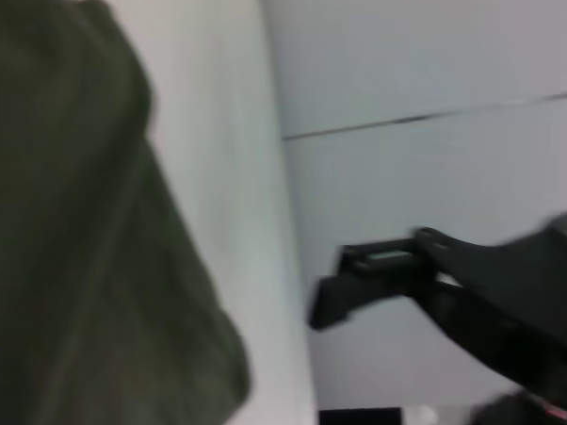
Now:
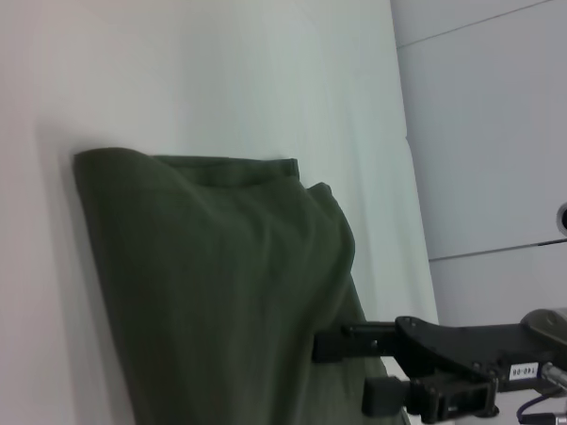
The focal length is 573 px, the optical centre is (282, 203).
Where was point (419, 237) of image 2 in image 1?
[271, 107]
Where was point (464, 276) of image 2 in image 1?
[319, 154]
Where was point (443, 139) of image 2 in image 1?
out of view
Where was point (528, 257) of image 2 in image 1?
[387, 133]
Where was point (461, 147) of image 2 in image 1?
[324, 1]
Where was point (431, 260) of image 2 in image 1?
[284, 136]
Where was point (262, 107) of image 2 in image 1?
out of view
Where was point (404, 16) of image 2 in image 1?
out of view
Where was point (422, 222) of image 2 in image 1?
[276, 92]
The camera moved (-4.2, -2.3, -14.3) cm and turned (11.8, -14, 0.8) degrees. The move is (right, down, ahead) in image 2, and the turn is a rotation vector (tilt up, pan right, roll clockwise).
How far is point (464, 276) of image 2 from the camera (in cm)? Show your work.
Match in image 1: (319, 154)
Lens distortion: small
Without the rotation = (319, 154) rotated by (-11.8, 14, -0.8) degrees = (466, 272)
Parallax in y = 272 − 276 = -4 px, too small to triangulate
Depth by eye ≈ 89.8 cm
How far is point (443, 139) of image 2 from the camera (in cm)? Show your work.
Match in image 1: out of view, so can't triangulate
Depth by eye ≈ 94.4 cm
